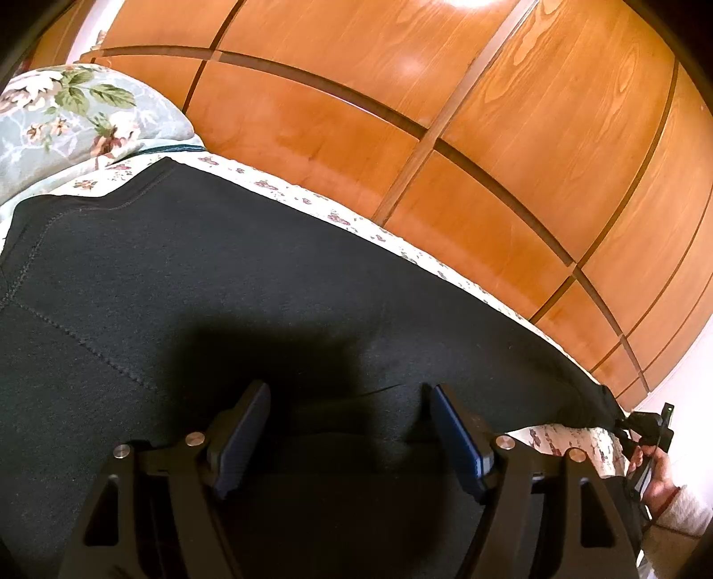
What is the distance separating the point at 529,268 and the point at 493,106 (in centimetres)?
29.5

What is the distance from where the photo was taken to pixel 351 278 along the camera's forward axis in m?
0.196

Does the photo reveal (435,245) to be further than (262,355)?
Yes

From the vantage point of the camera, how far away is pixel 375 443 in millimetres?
123

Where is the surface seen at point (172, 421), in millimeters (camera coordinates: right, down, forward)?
(-74, 47, 90)

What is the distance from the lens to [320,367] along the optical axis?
0.141m

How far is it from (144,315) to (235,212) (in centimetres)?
11.3

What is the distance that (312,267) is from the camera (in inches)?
7.37

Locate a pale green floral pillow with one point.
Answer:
(67, 116)

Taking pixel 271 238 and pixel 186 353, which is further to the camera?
pixel 271 238

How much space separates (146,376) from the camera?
9.4cm

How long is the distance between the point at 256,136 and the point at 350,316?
341 millimetres

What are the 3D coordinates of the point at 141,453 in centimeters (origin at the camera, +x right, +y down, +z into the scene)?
(-6.9, 4.8, 6.1)

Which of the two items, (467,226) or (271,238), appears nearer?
(271,238)

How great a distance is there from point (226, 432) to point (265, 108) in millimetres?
416

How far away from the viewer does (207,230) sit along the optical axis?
0.544 ft

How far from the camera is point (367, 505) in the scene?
9.8 centimetres

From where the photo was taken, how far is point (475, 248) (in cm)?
41.8
